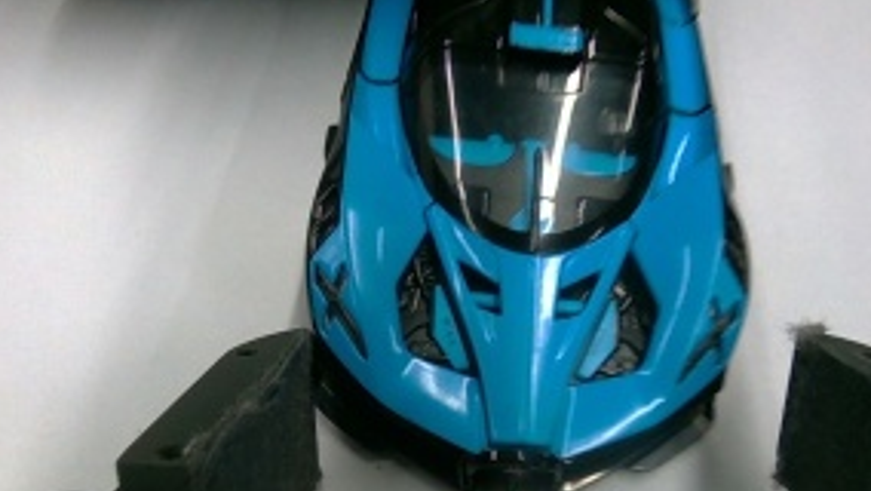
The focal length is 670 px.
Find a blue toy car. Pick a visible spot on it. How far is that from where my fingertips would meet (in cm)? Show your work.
Where the fingertips would meet: pixel (547, 369), depth ≈ 11.4 cm
Blue toy car: pixel (529, 262), depth ≈ 9.1 cm
Ahead = object depth - fingertip depth = 9.1 - 11.4 = -2.3 cm
Right of the fingertips ≈ -0.4 cm
Down from the fingertips ≈ -1.6 cm
Straight-line distance = √(ahead² + right² + down²) = √((-2.3)² + (-0.4)² + (-1.6)²) = 2.8 cm
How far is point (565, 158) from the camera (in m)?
0.098
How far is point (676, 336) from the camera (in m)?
0.091
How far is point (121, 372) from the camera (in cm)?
11.2
